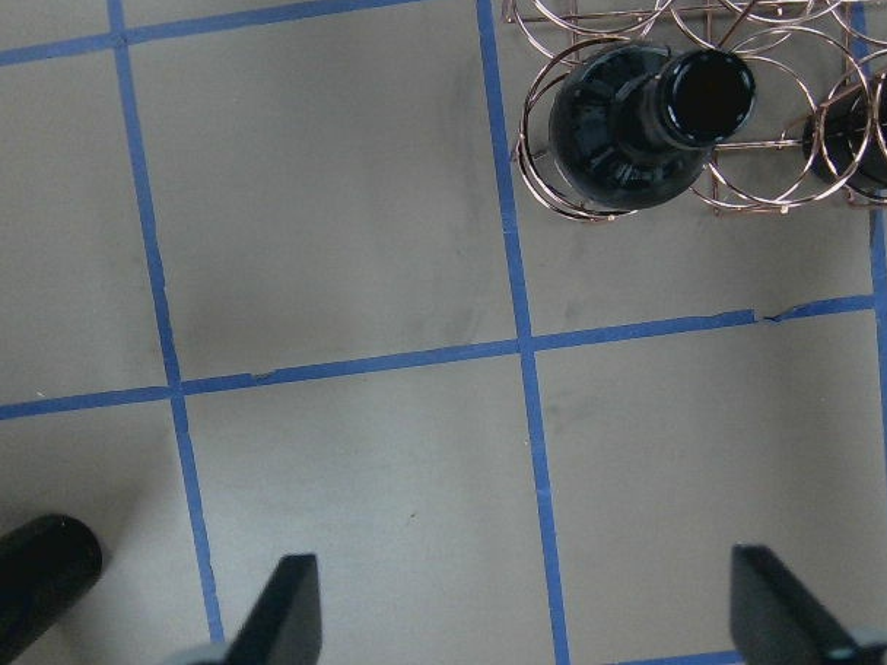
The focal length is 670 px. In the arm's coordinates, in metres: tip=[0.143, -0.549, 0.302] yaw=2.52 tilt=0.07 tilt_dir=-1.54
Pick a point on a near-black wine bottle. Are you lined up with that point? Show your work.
Near-black wine bottle: at (644, 111)
Where the gripper would land: (508, 384)
Offset right in the image ≈ 0.044 m
Offset up in the image ≈ 0.122 m
Image right, in the arm's axes = (cos(yaw), sin(yaw)) = (cos(2.52), sin(2.52)) = (-0.813, 0.582)
Image up, in the arm's axes = (-sin(yaw), cos(yaw)) = (-0.582, -0.813)
Move = offset right × image right + offset up × image up = 0.044 × (-0.813, 0.582) + 0.122 × (-0.582, -0.813) = (-0.107, -0.074) m
New position = tip + move = (0.143, -0.549) + (-0.107, -0.074) = (0.036, -0.623) m
Length of the move = √((-0.107)² + (-0.074)²) = 0.130 m
Lined up (within 0.02 m)? 0.130 ≥ 0.02, so no
